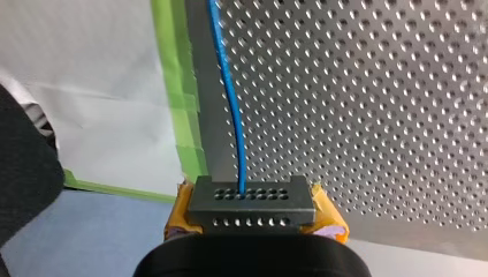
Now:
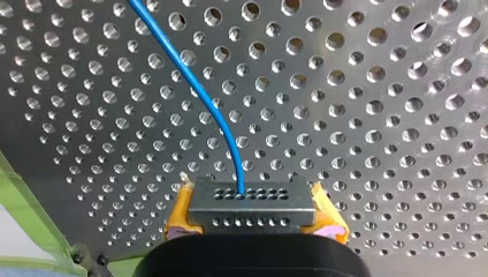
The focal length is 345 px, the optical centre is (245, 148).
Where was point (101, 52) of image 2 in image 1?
[287, 99]
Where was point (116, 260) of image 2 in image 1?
hidden
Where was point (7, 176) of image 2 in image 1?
[194, 148]
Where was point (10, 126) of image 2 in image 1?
[214, 124]
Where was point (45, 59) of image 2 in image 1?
[254, 97]
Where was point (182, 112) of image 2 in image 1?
[319, 132]
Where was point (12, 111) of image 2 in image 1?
[219, 117]
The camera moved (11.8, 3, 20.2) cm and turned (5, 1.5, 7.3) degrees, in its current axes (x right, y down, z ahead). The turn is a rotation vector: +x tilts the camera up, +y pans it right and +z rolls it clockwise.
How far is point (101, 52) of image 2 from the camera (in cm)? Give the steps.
Same point in image 1: (287, 99)
Lens distortion: small
Without the rotation = (287, 99) rotated by (-5, -1.5, -7.3) degrees = (273, 125)
Parallax in x = 273 - 101 = 172 px
Pixels from centre = 273 - 245 = 28 px
Depth = (focal length * move right - pixels from centre * move ahead) / parallax = (345 * 11.8 - 28 * 20.2) / 172 = (4071 - 565.6) / 172 = 3505.4 / 172 = 20.4 cm
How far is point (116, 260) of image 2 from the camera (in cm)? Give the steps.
Same point in image 1: hidden, so can't triangulate
Depth ≈ 34.8 cm
